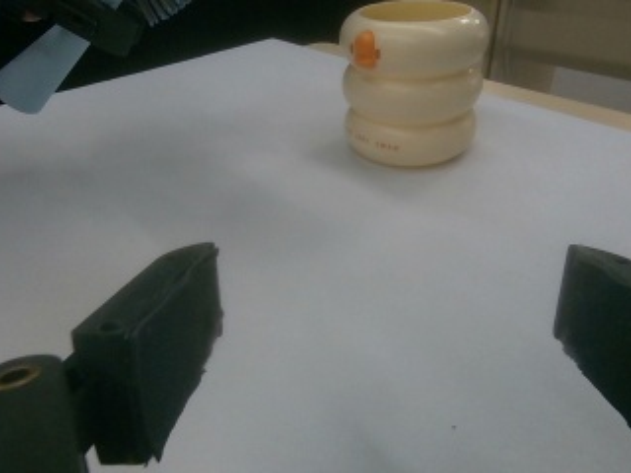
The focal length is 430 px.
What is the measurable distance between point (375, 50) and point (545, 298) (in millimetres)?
180

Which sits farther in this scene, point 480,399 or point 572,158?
point 572,158

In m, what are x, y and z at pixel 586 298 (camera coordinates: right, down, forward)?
(0.057, 0.013, 0.085)

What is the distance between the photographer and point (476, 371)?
0.175 meters

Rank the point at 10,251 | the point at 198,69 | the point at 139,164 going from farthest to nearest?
the point at 198,69
the point at 139,164
the point at 10,251

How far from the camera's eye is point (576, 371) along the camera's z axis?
169 mm

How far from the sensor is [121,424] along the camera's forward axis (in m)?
0.064

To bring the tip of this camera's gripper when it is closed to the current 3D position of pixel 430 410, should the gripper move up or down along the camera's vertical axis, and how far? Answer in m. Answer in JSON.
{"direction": "down", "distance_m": 0.062}

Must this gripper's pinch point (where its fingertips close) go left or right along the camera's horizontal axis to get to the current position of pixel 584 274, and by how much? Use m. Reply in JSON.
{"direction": "right", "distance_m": 0.039}

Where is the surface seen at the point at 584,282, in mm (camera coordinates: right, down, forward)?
(56, 10, 85)

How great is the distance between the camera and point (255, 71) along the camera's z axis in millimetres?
537

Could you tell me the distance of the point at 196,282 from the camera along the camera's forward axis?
79 millimetres

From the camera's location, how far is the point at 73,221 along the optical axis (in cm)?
29.7

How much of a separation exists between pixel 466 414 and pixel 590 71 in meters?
1.717

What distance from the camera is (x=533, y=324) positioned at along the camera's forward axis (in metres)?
0.192

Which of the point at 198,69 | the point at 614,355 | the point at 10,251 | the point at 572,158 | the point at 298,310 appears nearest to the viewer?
the point at 614,355

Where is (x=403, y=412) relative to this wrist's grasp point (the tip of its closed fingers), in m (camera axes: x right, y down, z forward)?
(0.017, 0.062, 0.053)

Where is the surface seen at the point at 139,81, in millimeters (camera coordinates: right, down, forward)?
(-213, -188, 537)

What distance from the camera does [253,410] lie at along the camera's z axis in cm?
17.2

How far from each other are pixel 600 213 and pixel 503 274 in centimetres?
9.3

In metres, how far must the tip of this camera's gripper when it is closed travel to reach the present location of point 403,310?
0.103

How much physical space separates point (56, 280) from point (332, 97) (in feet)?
1.018

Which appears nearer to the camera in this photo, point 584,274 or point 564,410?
point 584,274

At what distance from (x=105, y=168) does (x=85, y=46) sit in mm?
98

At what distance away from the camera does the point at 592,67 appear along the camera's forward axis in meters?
1.439

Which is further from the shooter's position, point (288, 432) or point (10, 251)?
point (10, 251)

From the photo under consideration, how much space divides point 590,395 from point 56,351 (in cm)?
23.3
